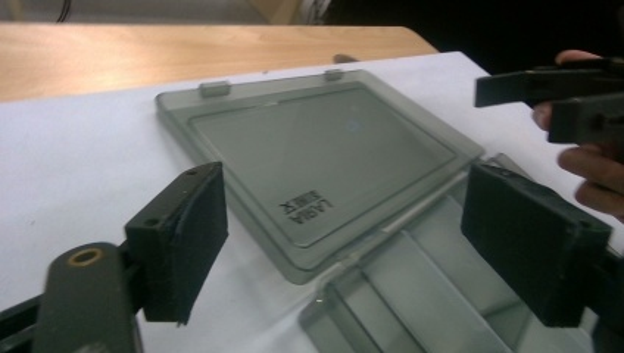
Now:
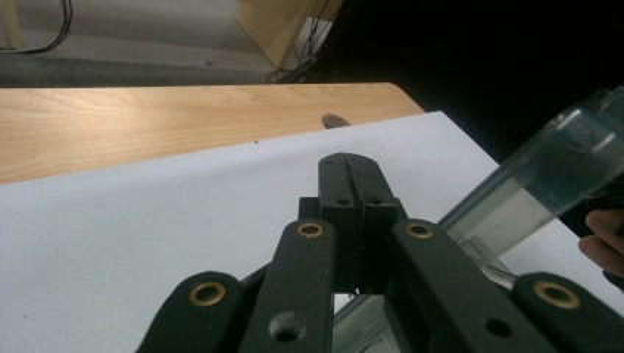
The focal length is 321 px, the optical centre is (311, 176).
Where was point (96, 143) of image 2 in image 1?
[97, 76]
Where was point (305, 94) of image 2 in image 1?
[314, 36]
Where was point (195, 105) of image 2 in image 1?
[198, 43]
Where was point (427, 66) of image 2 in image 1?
[441, 17]
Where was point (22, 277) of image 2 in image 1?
[27, 188]
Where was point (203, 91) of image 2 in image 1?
[206, 30]
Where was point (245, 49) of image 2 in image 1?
[249, 19]
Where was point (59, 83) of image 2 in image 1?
hidden
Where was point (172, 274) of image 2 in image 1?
hidden
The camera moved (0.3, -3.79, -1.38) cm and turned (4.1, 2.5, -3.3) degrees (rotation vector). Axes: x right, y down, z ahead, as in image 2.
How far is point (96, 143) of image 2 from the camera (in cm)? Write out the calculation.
Same point in image 1: (97, 76)
Lens distortion: small
Without the rotation = (97, 76) rotated by (-4.1, -2.5, 3.3) degrees = (87, 86)
Shift in y = 86 − 143 = -57 px
Pixels from centre = 86 − 176 = -90 px
Depth = (focal length × move down − pixels from centre × move ahead) / shift = (321 × (-3.79) − (-90) × (-1.38)) / (-57) = (-1216.59 − 124.2) / (-57) = -1340.79 / (-57) = 23.5 cm
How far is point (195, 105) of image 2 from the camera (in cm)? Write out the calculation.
Same point in image 1: (198, 43)
Lens distortion: small
Without the rotation = (198, 43) rotated by (-4.1, -2.5, 3.3) degrees = (193, 61)
Shift in y = 61 − 105 = -44 px
Pixels from centre = 61 − 176 = -115 px
Depth = (focal length × move down − pixels from centre × move ahead) / shift = (321 × (-3.79) − (-115) × (-1.38)) / (-44) = (-1216.59 − 158.7) / (-44) = -1375.29 / (-44) = 31.3 cm
